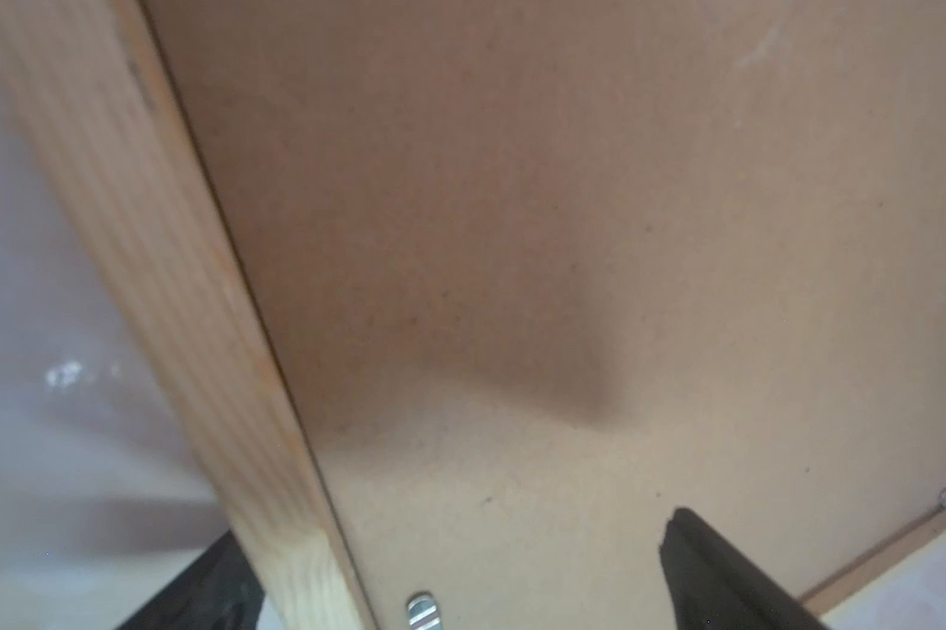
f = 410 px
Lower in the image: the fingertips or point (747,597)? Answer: Point (747,597).
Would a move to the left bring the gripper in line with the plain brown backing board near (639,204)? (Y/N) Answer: N.
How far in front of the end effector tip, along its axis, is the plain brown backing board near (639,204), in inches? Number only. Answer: 1.5
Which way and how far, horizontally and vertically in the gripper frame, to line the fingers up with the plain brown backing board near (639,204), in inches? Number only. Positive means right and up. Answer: [1.8, 2.5]
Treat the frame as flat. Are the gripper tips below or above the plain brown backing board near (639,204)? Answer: Below.
